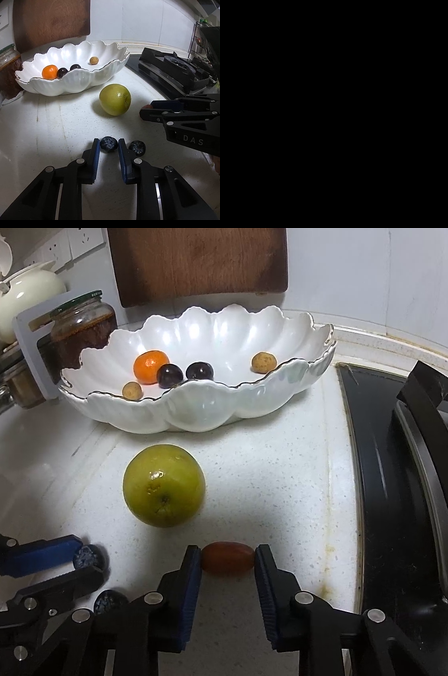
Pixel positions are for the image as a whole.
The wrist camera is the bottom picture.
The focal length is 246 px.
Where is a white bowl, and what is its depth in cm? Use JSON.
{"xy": [208, 411], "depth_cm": 14.9}
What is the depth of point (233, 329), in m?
0.30
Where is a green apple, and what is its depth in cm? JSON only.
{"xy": [163, 485], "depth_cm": 12.3}
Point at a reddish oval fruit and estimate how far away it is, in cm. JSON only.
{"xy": [227, 558], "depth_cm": 12.0}
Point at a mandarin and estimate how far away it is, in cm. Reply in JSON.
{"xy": [149, 366], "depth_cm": 24.3}
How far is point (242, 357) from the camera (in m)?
0.29
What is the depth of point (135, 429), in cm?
17.4
